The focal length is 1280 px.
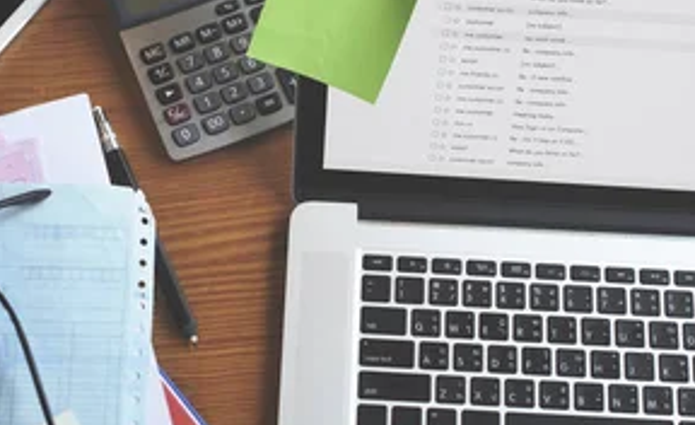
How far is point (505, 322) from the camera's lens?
777 mm

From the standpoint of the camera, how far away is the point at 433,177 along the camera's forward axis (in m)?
0.78

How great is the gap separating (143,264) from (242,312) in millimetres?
74

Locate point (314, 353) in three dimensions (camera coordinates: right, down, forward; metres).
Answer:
(-0.02, 0.08, 0.77)

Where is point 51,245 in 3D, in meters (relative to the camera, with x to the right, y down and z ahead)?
(-0.18, 0.02, 0.77)

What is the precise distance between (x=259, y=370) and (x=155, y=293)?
82mm

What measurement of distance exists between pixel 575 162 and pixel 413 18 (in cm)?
14

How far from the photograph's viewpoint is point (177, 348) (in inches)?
31.4

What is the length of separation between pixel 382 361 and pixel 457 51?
0.19 metres

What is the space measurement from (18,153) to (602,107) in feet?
1.19

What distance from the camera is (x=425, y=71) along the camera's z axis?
2.43 feet

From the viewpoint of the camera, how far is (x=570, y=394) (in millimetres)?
764

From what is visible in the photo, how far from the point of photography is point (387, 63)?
73 centimetres

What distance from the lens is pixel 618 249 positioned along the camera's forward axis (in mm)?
791

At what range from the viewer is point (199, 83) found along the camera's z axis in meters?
0.83

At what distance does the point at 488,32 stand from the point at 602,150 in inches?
4.1

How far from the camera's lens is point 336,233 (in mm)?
793

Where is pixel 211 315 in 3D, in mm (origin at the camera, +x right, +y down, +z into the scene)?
(-85, 64, 804)
